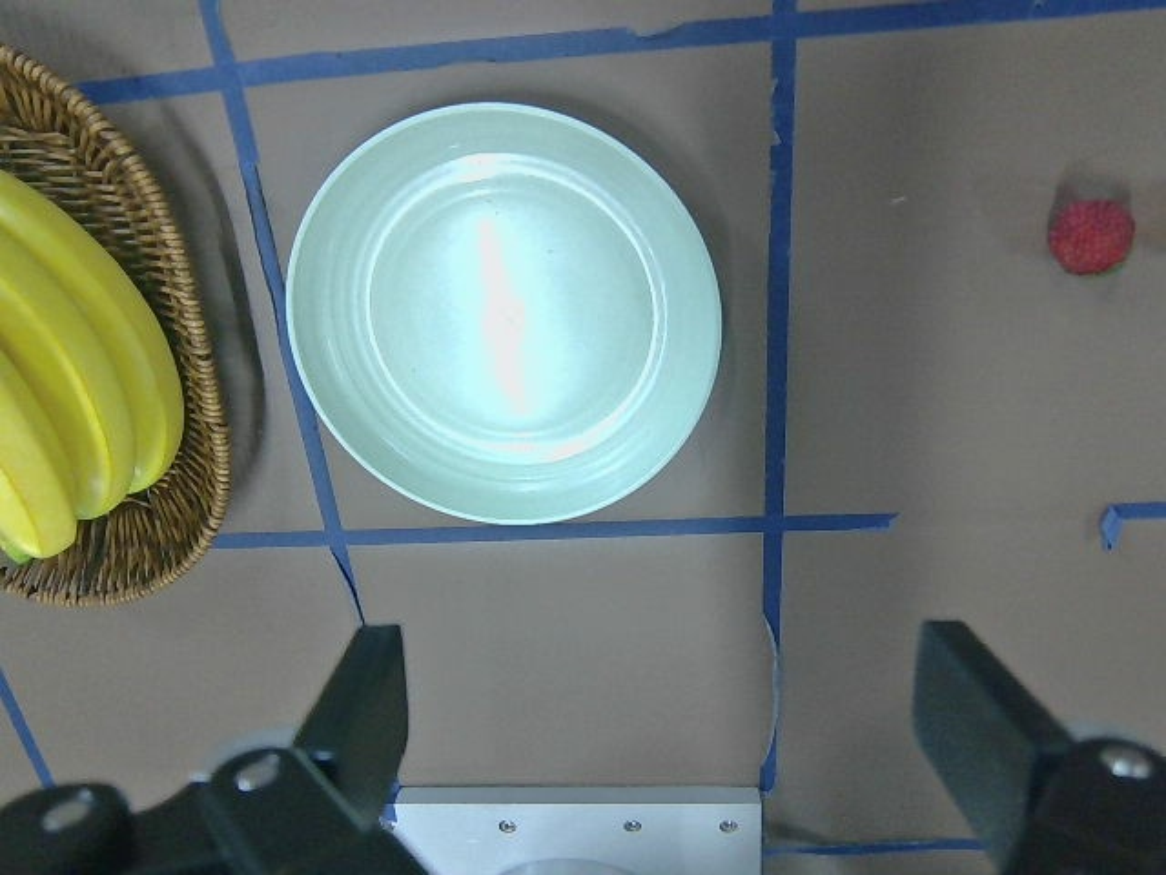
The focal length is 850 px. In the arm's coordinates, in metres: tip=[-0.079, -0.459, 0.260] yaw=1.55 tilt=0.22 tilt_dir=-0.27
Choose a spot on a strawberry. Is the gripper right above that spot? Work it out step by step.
Strawberry: pixel (1090, 236)
Spot straight below the gripper: (661, 297)
Offset right in the picture: about 0.174 m
Offset up in the picture: about 0.029 m
Picture right, in the arm's axes = (cos(yaw), sin(yaw)) = (cos(1.55), sin(1.55)) = (0.021, 1.000)
Picture up, in the arm's axes = (-sin(yaw), cos(yaw)) = (-1.000, 0.021)
Move = offset right * picture right + offset up * picture up = 0.174 * (0.021, 1.000) + 0.029 * (-1.000, 0.021) = (-0.025, 0.175) m
Target = tip + move = (-0.079, -0.459) + (-0.025, 0.175) = (-0.104, -0.284) m
Distance to move = sqrt((-0.025)^2 + 0.175^2) = 0.177 m
Lined up (within 0.02 m)? 0.177 >= 0.02, so no
